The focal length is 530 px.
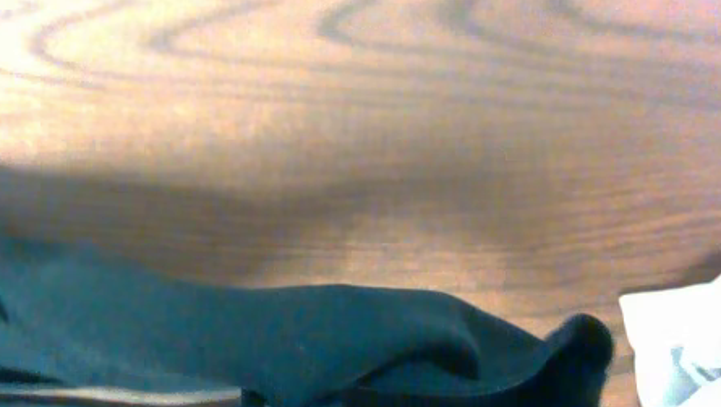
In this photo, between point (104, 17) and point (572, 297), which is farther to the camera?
point (104, 17)

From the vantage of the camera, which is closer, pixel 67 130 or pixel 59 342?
pixel 59 342

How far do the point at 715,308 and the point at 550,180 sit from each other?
0.368ft

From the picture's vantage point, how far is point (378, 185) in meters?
0.357

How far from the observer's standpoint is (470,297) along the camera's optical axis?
0.331 meters

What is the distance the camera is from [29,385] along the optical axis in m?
0.304

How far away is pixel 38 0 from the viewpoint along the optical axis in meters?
0.420

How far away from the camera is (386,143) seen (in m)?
0.368

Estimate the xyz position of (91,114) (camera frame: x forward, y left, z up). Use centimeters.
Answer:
(38.1, 20.5, 6.8)

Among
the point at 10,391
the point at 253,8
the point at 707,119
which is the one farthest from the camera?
the point at 253,8

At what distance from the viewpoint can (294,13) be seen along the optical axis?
40.8 cm

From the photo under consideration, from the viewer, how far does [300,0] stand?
412mm

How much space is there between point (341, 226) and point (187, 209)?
107 millimetres

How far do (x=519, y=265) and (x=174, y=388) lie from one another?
0.738 feet

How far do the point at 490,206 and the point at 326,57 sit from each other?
16.0cm

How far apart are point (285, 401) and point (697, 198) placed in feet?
1.147

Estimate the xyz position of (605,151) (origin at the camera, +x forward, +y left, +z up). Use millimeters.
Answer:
(364, -157, 33)

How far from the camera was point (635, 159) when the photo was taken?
1.188ft

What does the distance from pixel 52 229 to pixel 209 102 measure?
0.145 metres

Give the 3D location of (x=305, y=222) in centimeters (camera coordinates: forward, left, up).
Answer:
(34.9, 3.8, -1.3)

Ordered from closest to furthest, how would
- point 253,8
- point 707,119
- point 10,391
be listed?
1. point 10,391
2. point 707,119
3. point 253,8

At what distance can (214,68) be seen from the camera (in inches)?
15.45

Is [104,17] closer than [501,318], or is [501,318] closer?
[501,318]
